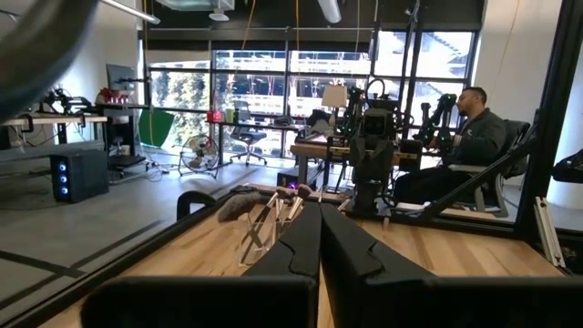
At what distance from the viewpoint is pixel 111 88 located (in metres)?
3.655

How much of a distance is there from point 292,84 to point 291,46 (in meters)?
0.570

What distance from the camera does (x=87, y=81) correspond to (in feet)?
13.071

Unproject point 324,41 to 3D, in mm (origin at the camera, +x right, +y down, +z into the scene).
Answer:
(461, -1854, 4350)

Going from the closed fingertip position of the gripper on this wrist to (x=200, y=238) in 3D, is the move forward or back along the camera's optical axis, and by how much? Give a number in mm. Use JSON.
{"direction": "forward", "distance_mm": 480}

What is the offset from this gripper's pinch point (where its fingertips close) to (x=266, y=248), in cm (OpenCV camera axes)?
(-5.8, 12.5, 41.2)

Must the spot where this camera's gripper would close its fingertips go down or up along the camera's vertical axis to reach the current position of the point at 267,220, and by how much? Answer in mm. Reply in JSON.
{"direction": "down", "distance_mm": 79}

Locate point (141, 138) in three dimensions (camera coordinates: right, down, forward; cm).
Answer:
(-239.8, -44.2, 463.7)

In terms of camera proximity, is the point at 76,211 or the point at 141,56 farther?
the point at 141,56

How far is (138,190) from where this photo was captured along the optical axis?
3.487 meters

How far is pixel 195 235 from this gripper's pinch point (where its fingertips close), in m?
0.549

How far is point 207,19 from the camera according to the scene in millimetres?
4654

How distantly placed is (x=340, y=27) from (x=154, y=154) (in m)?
3.509

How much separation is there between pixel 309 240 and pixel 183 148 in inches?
188.51

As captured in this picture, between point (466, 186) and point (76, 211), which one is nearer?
point (466, 186)

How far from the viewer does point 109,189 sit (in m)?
3.475

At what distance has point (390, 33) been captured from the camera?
4.176 metres

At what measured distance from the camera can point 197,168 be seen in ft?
14.837

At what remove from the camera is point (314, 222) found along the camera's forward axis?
0.087 metres

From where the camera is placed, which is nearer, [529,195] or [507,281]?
[507,281]

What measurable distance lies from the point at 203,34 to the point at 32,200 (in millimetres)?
3244

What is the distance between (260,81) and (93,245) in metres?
3.214

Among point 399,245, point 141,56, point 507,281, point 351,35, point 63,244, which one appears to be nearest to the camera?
point 507,281

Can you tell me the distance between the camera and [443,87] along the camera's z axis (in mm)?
4223

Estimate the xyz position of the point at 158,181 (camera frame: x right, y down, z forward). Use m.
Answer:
(-1.769, 0.195, 3.868)

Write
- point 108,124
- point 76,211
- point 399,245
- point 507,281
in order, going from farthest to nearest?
point 108,124
point 76,211
point 399,245
point 507,281

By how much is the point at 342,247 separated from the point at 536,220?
0.770 metres
